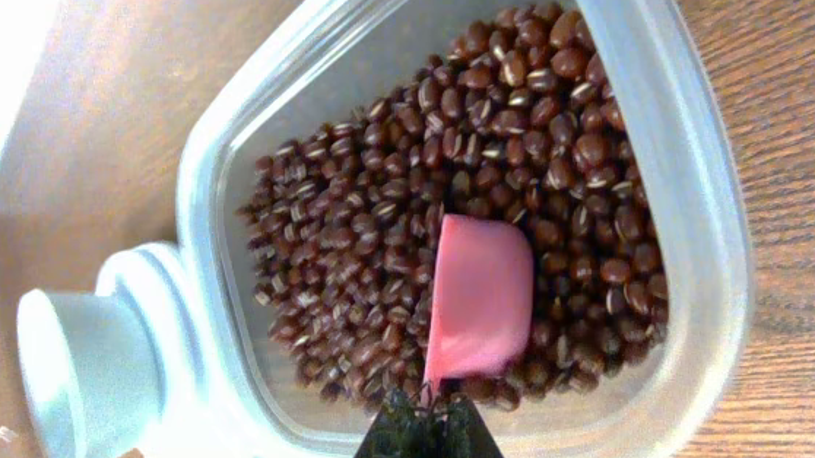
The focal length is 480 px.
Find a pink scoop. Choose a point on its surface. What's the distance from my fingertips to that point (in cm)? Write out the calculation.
Where the fingertips would meet: pixel (437, 417), depth ≈ 9.5 cm
Pink scoop: pixel (482, 286), depth ≈ 10.5 cm
Forward = object depth − fingertip depth = 10.5 − 9.5 = 1.0 cm
Right of the fingertips ≈ 1.0 cm
Down from the fingertips ≈ -2.5 cm
Distance = √(forward² + right² + down²) = √(1.0² + 1.0² + (-2.5)²) = 2.9 cm
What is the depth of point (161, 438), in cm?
30.4
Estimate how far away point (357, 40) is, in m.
0.115
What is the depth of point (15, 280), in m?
0.744
